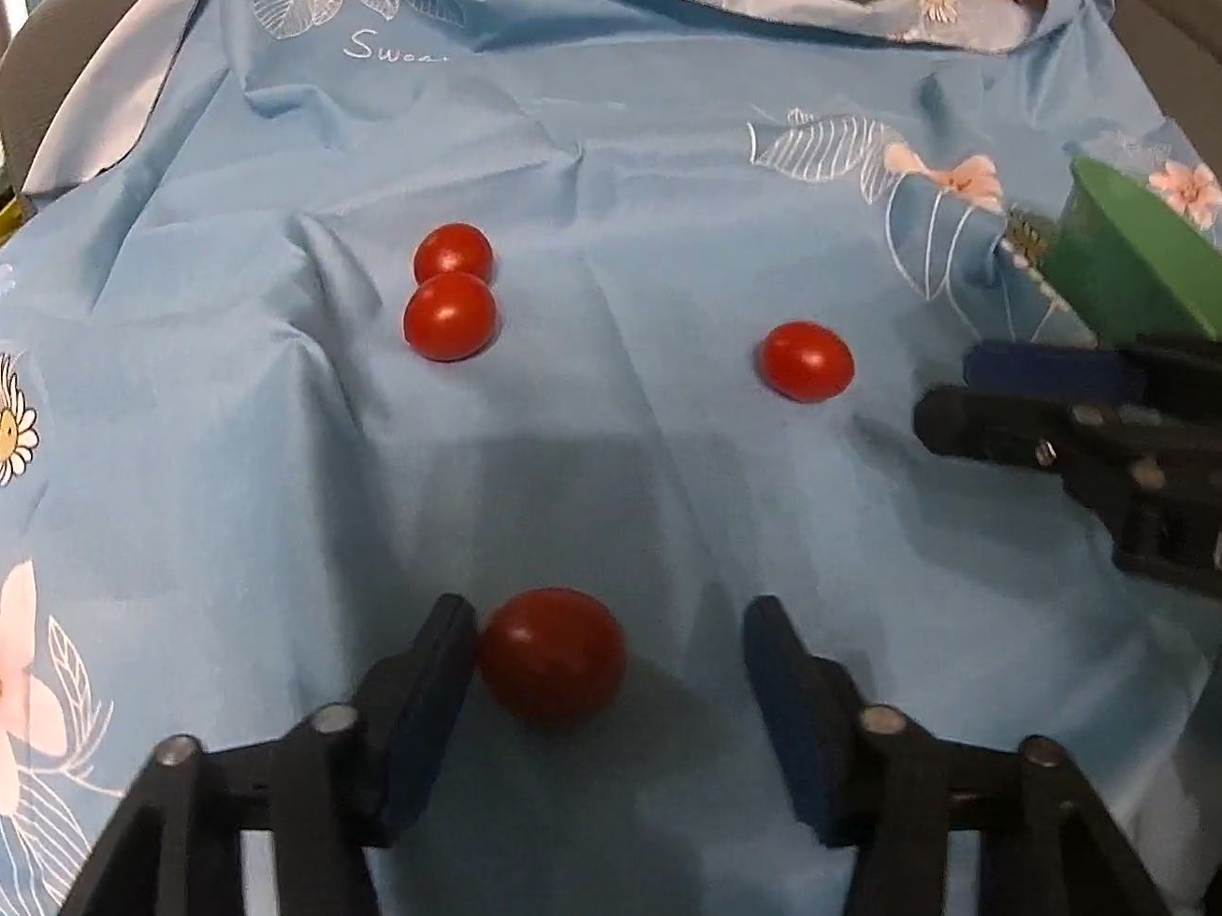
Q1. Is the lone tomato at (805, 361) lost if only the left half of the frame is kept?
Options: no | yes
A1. yes

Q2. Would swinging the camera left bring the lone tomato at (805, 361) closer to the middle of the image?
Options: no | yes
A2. no

